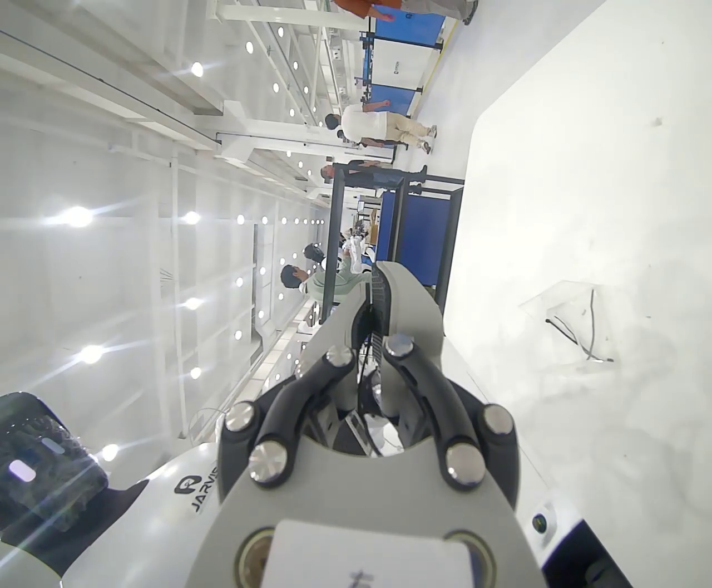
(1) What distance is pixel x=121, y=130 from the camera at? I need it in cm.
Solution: 325.5 centimetres
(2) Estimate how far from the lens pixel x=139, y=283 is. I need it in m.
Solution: 3.674 metres
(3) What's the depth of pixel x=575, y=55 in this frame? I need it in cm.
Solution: 34.2 centimetres
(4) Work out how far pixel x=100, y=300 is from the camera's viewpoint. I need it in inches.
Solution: 125.2 inches
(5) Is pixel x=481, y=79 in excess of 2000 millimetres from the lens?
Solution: yes
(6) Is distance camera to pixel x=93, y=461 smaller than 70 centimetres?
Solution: yes
